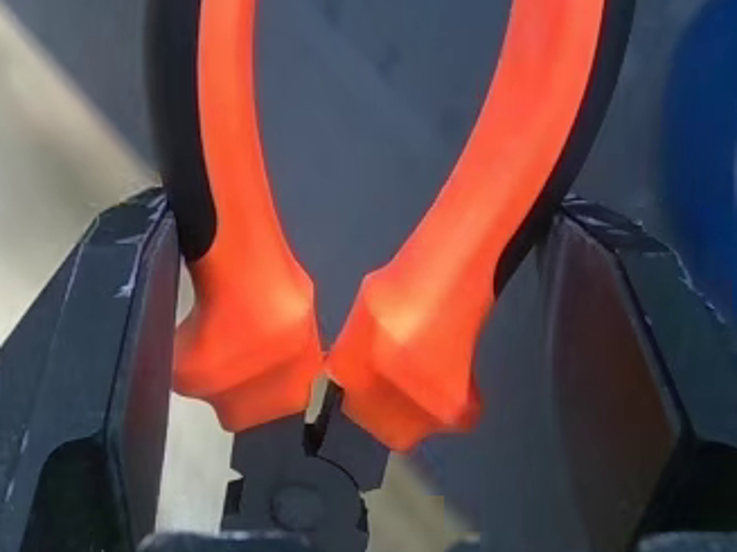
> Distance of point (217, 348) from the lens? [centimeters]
Maybe 11.9 centimeters.
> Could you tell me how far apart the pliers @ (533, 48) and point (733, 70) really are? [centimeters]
Around 9.1 centimeters.
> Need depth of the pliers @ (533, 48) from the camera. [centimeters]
It's roughly 11.1 centimeters from the lens.
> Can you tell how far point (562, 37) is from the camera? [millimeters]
It's 108 millimeters away.
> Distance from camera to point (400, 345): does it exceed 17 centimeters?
no
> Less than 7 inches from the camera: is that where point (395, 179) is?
no
